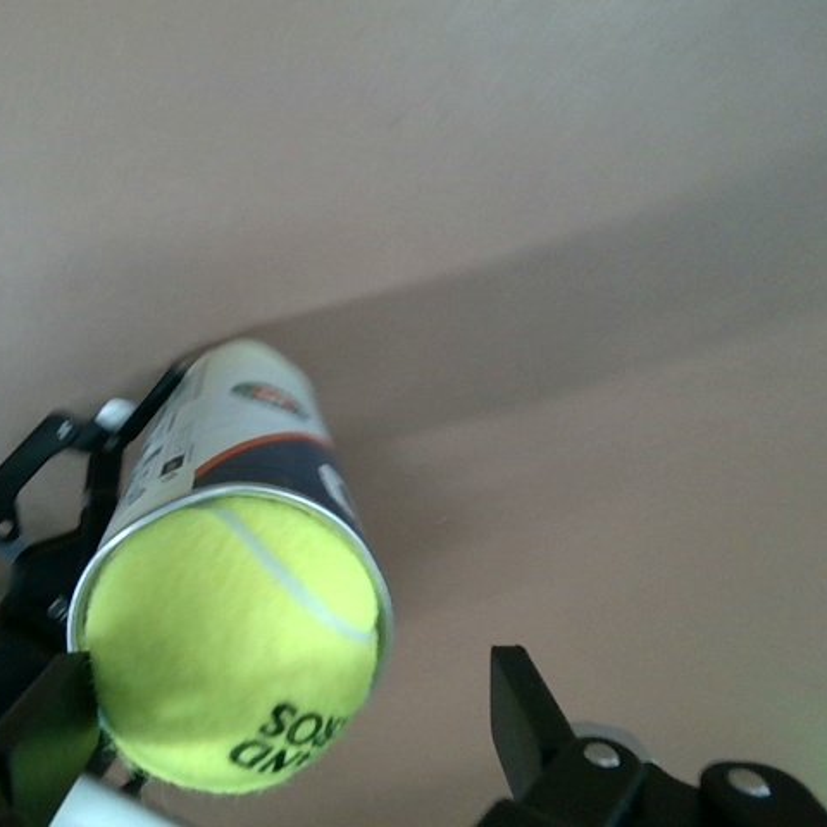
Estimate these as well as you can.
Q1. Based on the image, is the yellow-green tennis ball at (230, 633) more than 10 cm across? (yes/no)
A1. No.

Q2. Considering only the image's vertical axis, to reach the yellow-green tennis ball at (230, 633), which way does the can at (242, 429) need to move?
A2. Down.

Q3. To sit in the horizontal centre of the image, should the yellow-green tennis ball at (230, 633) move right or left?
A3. Right.

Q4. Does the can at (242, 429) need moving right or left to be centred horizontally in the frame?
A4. Right.

